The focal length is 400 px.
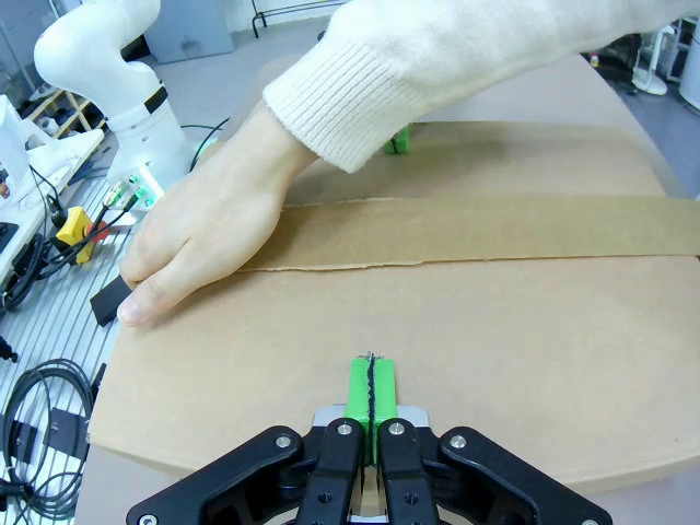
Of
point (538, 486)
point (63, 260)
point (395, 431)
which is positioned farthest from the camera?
point (63, 260)

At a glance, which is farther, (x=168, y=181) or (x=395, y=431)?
(x=168, y=181)

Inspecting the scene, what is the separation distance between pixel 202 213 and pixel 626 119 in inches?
21.37

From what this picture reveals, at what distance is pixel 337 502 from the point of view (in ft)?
0.259

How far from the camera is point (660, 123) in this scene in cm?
185.0

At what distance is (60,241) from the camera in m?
0.572

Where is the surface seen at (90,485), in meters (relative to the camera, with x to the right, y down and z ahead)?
(-0.213, 0.175, 0.240)

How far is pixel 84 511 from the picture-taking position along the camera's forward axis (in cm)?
22.6

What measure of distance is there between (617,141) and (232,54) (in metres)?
3.524

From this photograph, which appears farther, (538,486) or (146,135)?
(146,135)

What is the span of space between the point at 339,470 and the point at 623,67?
3.135 meters

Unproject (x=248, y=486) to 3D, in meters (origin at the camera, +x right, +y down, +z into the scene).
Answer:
(-0.025, 0.053, 0.086)

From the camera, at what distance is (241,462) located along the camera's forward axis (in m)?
0.089

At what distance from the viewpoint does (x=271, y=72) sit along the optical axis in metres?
0.628

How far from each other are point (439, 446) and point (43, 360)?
2.213 ft

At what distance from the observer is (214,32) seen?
115.52 inches

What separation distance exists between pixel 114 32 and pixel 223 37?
3.194m

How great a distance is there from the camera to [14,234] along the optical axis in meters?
0.628

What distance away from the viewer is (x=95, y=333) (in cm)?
52.1

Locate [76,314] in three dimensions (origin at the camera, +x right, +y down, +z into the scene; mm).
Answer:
(-460, 71, 550)

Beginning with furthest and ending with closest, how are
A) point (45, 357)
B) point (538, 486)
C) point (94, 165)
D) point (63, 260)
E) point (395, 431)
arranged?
1. point (94, 165)
2. point (63, 260)
3. point (45, 357)
4. point (395, 431)
5. point (538, 486)

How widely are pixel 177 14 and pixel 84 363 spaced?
3.537 metres
